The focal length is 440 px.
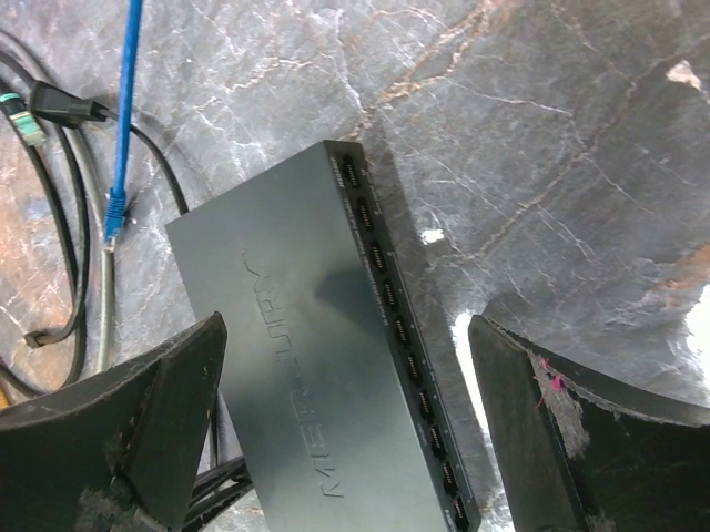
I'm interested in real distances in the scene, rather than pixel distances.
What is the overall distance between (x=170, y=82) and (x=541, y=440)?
0.739 ft

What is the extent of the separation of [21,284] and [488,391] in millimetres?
404

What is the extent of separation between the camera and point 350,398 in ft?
0.534

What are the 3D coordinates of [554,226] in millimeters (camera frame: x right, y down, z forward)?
(64, -13, 136)

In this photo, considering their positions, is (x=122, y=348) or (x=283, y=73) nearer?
(x=283, y=73)

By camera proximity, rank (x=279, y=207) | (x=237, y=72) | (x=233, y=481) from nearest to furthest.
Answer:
(x=279, y=207) < (x=237, y=72) < (x=233, y=481)

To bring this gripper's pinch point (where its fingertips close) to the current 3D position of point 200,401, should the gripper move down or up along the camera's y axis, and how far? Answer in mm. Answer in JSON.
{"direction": "down", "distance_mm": 18}

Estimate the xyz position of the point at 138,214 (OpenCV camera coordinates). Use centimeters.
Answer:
(-12.8, -3.2, 25.6)

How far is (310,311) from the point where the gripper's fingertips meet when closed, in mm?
22

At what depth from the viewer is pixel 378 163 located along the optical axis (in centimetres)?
16.5

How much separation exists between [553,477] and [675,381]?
66 mm

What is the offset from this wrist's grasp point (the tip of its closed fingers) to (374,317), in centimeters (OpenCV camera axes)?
(0.9, -0.3, 0.1)

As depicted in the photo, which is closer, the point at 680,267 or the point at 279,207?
the point at 680,267

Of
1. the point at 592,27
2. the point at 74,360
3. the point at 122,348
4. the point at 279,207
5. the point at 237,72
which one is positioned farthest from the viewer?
the point at 74,360

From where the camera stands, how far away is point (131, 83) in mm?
214

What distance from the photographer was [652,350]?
0.128m

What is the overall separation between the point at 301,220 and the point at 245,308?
50 mm

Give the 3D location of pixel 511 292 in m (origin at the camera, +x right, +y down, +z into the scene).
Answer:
(0.054, 0.008, 0.148)

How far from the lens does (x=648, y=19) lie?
0.374ft

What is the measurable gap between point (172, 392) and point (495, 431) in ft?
0.291

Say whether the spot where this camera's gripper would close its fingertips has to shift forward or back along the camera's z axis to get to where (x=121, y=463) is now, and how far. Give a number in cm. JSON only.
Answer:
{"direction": "back", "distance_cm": 6.6}

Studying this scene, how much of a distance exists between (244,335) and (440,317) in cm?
8.4

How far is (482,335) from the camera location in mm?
137

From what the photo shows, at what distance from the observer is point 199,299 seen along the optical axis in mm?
197

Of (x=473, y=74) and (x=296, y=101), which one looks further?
(x=296, y=101)

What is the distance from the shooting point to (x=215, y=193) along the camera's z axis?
0.708 ft

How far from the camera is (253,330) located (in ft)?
0.602
